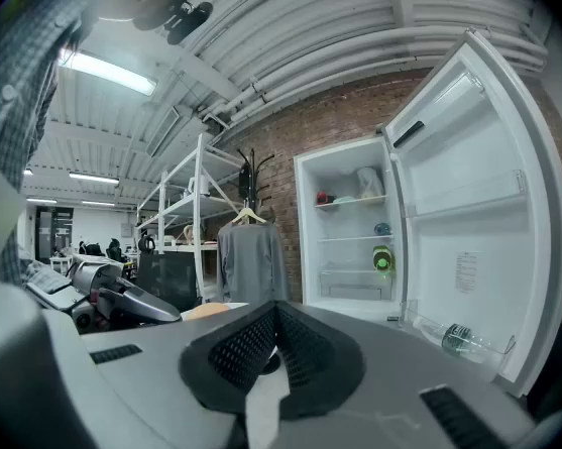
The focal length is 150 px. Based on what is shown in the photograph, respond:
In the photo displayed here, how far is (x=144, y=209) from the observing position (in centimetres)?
289.2

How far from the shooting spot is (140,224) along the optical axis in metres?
2.625

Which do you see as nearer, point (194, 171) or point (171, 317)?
point (171, 317)

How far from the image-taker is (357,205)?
3.247 feet

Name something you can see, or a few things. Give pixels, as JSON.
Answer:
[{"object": "plate", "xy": [260, 400]}, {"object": "egg", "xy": [205, 309]}]

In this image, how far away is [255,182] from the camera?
1095 millimetres

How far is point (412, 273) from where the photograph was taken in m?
0.409

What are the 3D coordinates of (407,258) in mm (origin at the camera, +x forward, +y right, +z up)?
(438, 440, -115)

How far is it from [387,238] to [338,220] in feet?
1.186

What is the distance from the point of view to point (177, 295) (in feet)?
3.153

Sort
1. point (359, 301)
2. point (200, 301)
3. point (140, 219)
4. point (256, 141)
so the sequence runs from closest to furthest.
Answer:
point (359, 301) → point (200, 301) → point (256, 141) → point (140, 219)

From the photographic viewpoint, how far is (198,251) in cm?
105.8

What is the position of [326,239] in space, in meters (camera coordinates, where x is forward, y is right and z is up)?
(1.015, 0.310, -0.102)

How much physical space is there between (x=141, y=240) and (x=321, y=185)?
1.705 metres

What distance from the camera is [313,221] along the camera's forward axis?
0.825 metres

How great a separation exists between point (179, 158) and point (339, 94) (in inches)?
99.51

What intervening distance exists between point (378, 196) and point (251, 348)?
35.99 inches

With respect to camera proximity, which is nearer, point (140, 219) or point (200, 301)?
point (200, 301)
